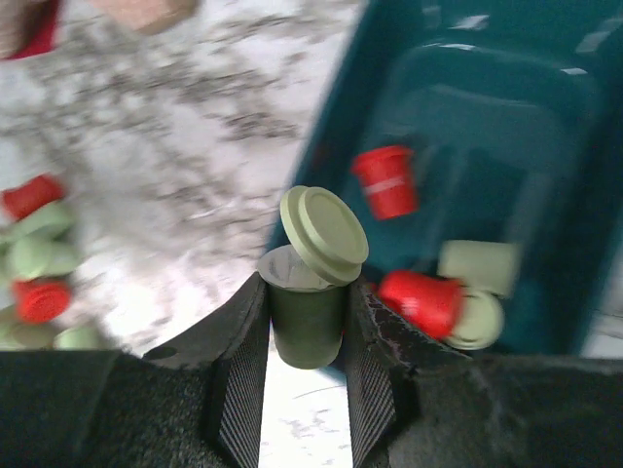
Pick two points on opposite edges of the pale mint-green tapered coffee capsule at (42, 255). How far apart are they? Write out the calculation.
Physical span ≈ 3.2 cm
Edge pixels: (40, 237), (45, 276)
Span in the image = √((45 - 40)² + (276 - 237)²) = 39 px
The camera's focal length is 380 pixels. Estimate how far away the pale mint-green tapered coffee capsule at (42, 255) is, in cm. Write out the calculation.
Distance from the camera = focal length · physical span / span in the image = 380 · 3.2 / 39 = 31.2 cm
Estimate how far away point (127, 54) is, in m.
0.36
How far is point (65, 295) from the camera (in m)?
0.33
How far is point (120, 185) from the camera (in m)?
0.34
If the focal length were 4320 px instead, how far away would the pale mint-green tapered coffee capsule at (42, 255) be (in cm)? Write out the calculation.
Distance from the camera = focal length · physical span / span in the image = 4320 · 3.2 / 39 = 354.5 cm
